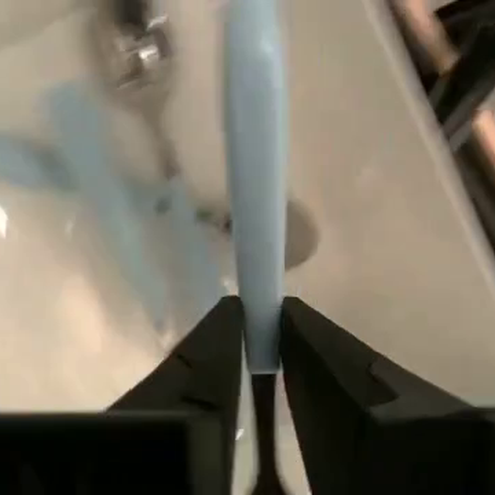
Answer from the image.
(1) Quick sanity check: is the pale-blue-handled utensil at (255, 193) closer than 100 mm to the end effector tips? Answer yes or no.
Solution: yes
